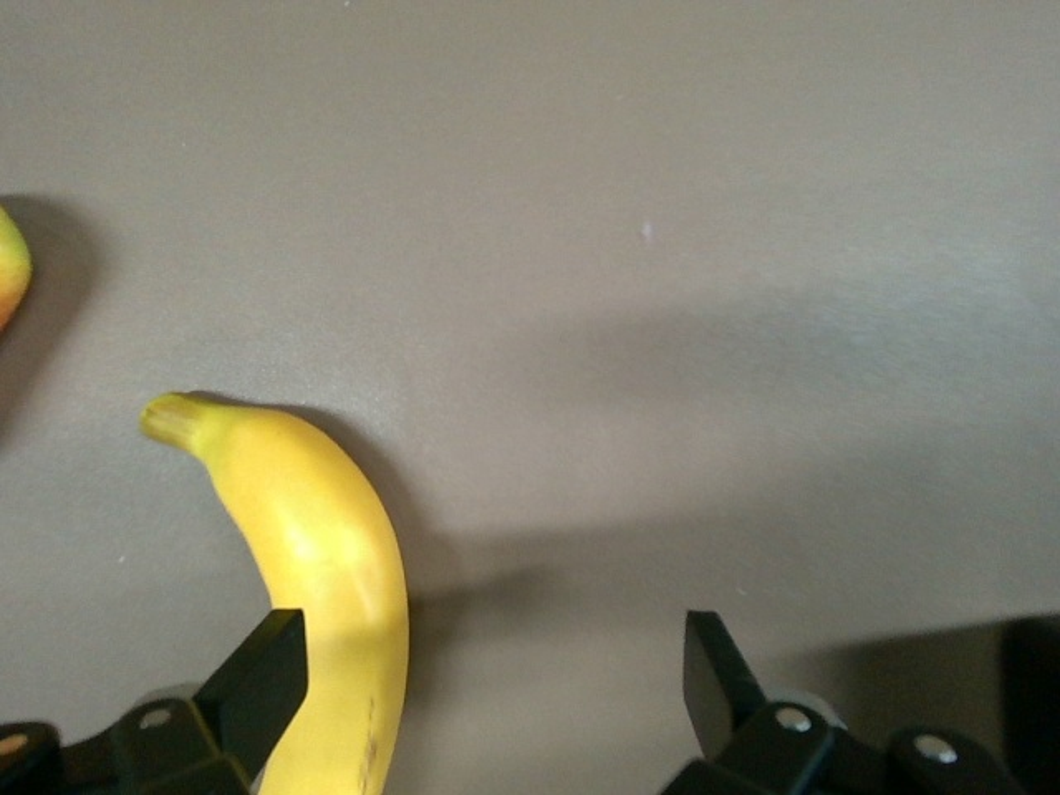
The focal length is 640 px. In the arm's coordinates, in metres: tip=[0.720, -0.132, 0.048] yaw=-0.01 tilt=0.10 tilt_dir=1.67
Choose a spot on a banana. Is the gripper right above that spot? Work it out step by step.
Banana: at (307, 512)
Where the gripper would land: (507, 590)
Error right in the picture ~ -0.054 m
Error up in the picture ~ 0.032 m
Picture right, in the arm's axes = (cos(yaw), sin(yaw)) = (cos(-0.01), sin(-0.01)) = (1.000, -0.010)
Picture up, in the arm's axes = (-sin(yaw), cos(yaw)) = (0.010, 1.000)
Move = error right * picture right + error up * picture up = -0.054 * (1.000, -0.010) + 0.032 * (0.010, 1.000) = (-0.054, 0.033) m
Goal = tip + move = (0.720, -0.132) + (-0.054, 0.033) = (0.666, -0.099) m
Length of the move = sqrt((-0.054)**2 + 0.033**2) = 0.063 m
Lined up (within 0.02 m)? 0.063 >= 0.02, so no
